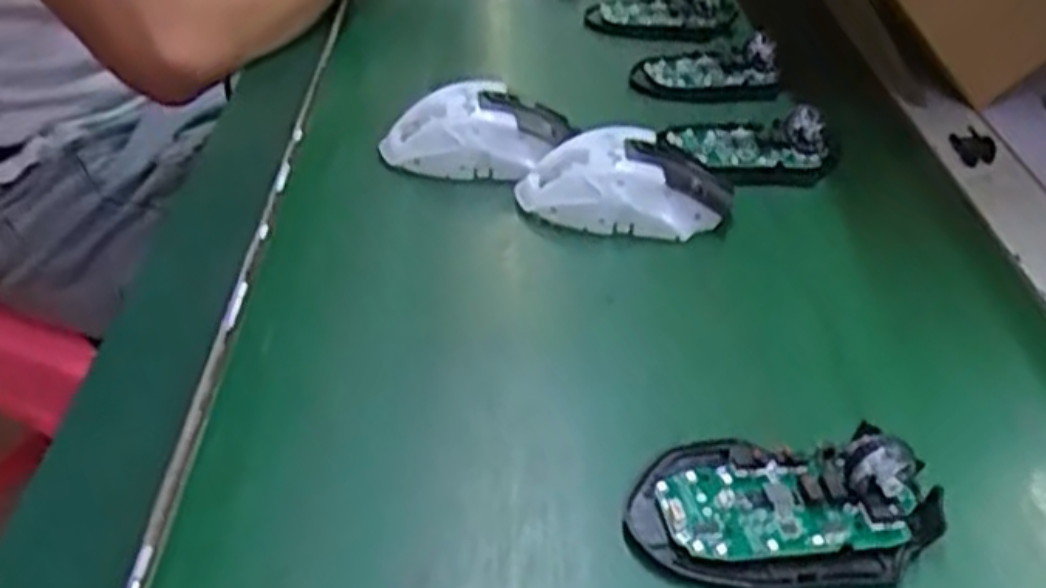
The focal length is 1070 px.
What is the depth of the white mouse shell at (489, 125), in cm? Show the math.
Opposite edges: (386, 133), (577, 132)
Real size ~ 10.9 cm
Size in pixels = sqrt((577 - 386)**2 + (133 - 132)**2) = 191 px
Distance = focal length * real size / size in pixels = 1070 * 10.9 / 191 = 61.1 cm
